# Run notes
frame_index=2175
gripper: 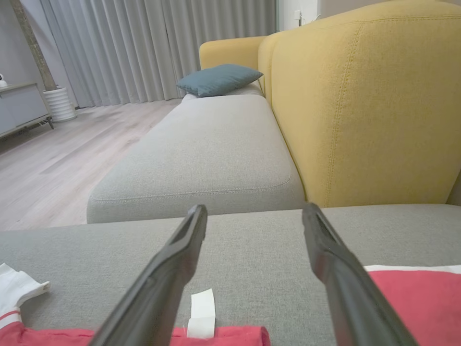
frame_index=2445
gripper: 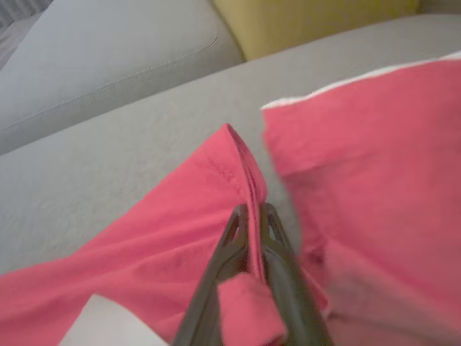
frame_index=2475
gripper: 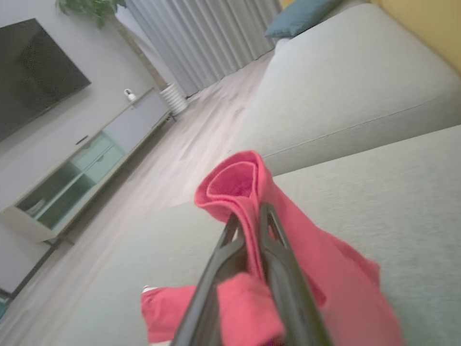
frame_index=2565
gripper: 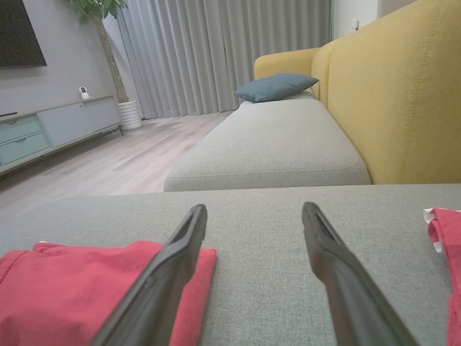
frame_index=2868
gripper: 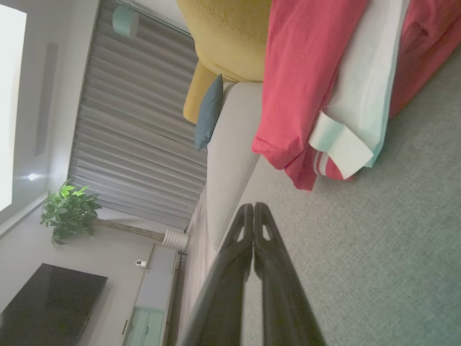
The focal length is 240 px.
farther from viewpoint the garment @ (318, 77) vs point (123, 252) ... point (123, 252)
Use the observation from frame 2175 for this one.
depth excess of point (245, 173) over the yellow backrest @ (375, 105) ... 0.20 m
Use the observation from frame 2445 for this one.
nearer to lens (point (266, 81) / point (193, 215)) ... point (193, 215)
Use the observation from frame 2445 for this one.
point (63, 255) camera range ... 0.16 m
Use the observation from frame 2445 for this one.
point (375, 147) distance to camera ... 0.13 m
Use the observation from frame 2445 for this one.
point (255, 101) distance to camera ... 0.22 m
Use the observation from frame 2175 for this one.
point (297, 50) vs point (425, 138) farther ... point (297, 50)
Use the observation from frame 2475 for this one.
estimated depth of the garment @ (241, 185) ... 0.12 m
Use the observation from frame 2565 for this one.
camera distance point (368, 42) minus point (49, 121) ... -1.60 m
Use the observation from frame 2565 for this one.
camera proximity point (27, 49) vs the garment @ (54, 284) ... the garment @ (54, 284)
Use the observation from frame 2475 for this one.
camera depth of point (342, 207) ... 0.28 m
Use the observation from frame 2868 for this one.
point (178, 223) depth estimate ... 4.47 m
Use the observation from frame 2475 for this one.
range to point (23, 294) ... 1.75 m
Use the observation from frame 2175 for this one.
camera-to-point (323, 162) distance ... 0.49 m
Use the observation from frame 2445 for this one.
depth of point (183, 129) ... 0.22 m
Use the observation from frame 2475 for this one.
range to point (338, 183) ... 0.32 m
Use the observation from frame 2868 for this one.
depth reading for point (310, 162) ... 0.20 m
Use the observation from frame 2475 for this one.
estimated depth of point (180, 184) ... 1.64 m
